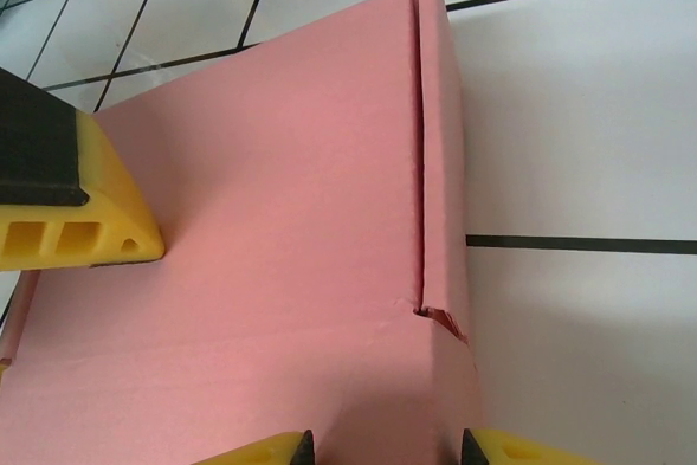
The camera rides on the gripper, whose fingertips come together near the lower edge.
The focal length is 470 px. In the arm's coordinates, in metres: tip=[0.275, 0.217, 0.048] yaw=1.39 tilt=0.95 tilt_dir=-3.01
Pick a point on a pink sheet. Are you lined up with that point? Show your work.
Pink sheet: at (311, 231)
Where the gripper would land if lowered straight down: (388, 455)
Error right in the image ~ -0.018 m
Error up in the image ~ 0.053 m
Image right, in the arm's axes = (cos(yaw), sin(yaw)) = (cos(1.39), sin(1.39)) = (0.180, 0.984)
Image up, in the arm's axes = (-sin(yaw), cos(yaw)) = (-0.984, 0.180)
Move = error right * image right + error up * image up = -0.018 * (0.180, 0.984) + 0.053 * (-0.984, 0.180) = (-0.055, -0.008) m
Target = tip + move = (0.275, 0.217) + (-0.055, -0.008) = (0.220, 0.209) m
Distance to move = sqrt((-0.055)**2 + (-0.008)**2) = 0.056 m
Lined up (within 0.02 m)? 0.056 >= 0.02, so no
